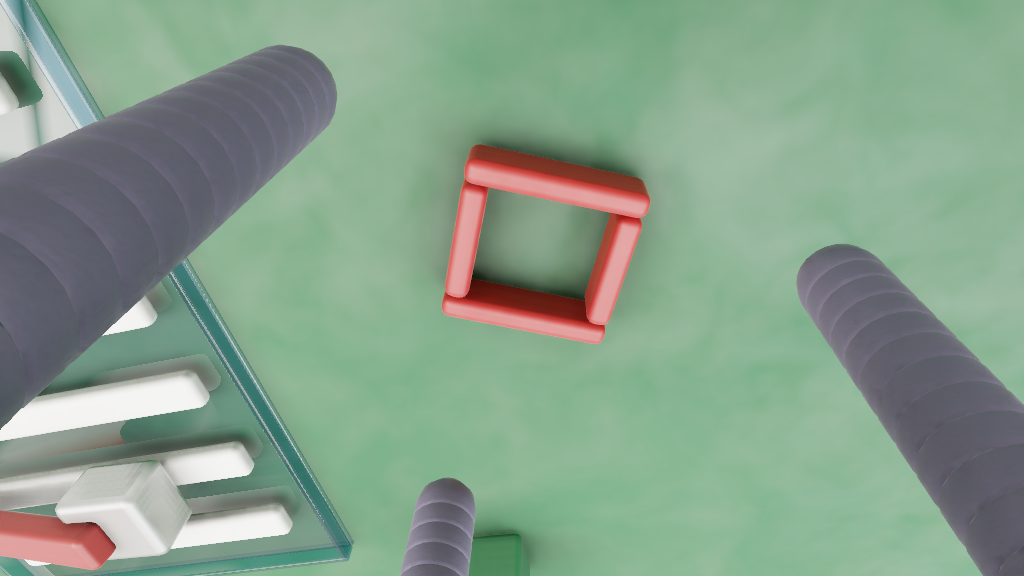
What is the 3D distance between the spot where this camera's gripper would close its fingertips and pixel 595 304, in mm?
59

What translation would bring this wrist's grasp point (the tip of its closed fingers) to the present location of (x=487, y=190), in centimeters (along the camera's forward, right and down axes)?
(3.9, -1.1, -3.3)

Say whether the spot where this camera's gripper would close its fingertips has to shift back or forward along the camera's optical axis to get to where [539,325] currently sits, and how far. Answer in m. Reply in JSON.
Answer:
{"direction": "forward", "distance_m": 0.058}

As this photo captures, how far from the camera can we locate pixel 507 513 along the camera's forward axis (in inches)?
10.88

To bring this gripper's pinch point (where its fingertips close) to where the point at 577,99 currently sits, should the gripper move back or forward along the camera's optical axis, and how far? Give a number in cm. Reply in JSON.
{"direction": "forward", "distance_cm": 3.7}

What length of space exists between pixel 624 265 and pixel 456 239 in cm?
5.3

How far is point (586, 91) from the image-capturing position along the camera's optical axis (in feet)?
0.58

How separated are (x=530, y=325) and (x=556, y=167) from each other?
5.3cm

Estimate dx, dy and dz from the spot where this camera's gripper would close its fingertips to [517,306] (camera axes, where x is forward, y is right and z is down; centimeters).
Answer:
(5.9, -0.2, 0.2)

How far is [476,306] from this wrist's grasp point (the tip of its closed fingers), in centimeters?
5.8

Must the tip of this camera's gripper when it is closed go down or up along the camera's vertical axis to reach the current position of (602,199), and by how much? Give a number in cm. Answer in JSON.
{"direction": "up", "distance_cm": 3.0}

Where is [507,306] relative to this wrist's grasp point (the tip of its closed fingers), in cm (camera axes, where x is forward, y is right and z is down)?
(5.8, -0.5, 0.2)

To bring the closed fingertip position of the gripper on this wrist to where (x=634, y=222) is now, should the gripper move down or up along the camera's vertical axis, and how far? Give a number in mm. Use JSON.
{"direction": "up", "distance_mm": 24}

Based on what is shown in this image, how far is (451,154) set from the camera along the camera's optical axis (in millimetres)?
189

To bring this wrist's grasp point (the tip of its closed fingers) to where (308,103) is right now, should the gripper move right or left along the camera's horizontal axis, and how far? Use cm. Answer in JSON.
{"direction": "left", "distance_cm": 3.6}

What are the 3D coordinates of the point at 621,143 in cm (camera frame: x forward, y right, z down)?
(18.5, 3.4, -4.5)

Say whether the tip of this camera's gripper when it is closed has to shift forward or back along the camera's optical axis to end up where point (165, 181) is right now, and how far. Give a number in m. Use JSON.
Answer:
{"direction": "back", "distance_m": 0.079}

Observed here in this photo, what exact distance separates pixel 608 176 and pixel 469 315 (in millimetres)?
63

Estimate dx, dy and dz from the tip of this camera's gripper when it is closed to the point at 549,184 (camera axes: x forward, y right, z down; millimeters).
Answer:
(33, 7, -34)

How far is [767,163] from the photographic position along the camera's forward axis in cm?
18.6
